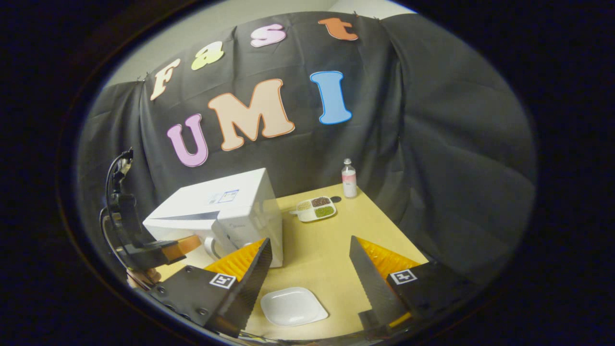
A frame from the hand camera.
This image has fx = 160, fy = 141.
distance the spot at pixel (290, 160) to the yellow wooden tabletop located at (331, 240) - 17 inches
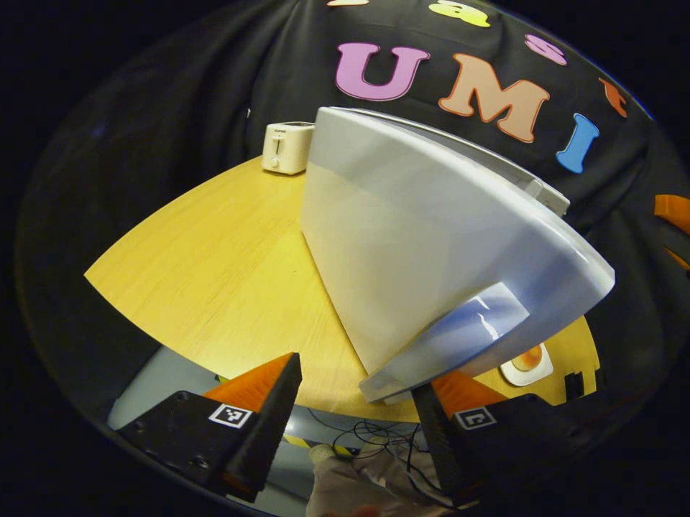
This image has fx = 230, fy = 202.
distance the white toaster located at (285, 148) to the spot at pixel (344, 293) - 19 inches
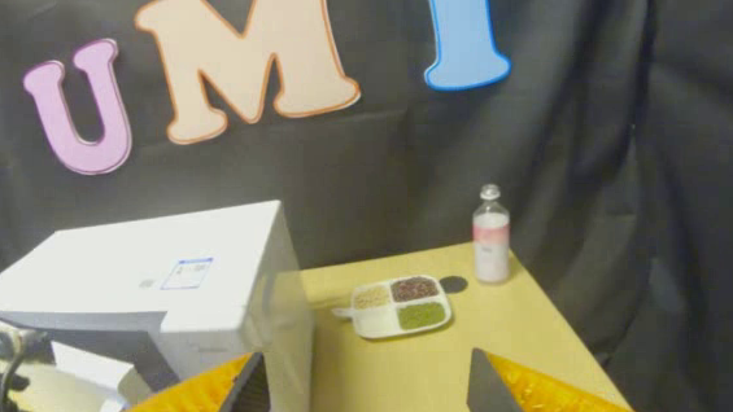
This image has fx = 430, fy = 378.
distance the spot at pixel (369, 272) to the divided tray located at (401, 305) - 6 inches
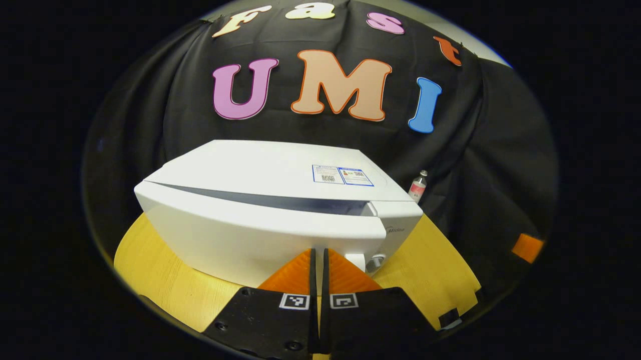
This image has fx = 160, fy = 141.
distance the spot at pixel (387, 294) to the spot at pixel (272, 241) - 4 inches
